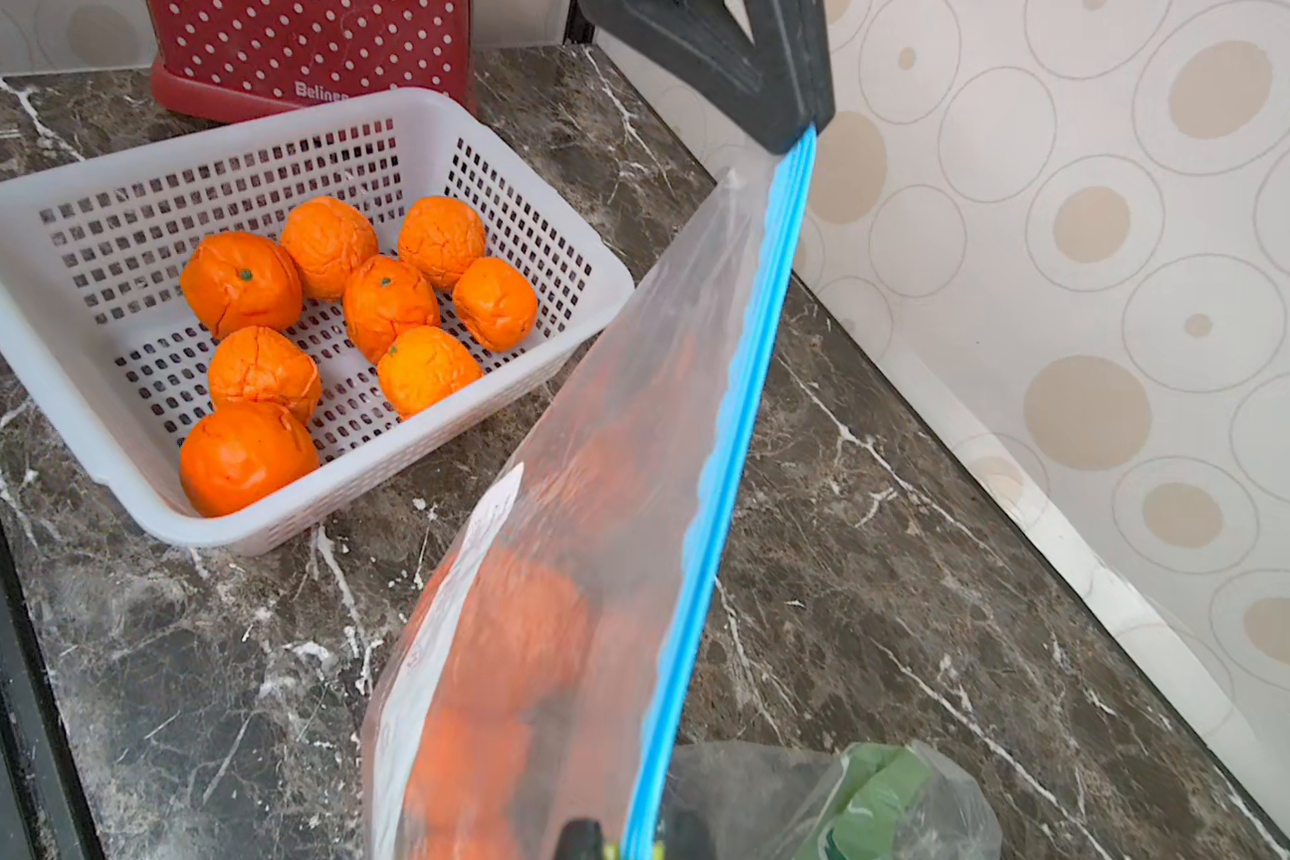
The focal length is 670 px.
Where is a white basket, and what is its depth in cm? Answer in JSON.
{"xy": [68, 247], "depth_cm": 41.7}
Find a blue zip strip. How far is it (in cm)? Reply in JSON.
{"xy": [725, 463], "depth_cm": 10.7}
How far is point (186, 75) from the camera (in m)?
0.56
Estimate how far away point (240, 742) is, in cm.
37.4
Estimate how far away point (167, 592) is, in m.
0.40
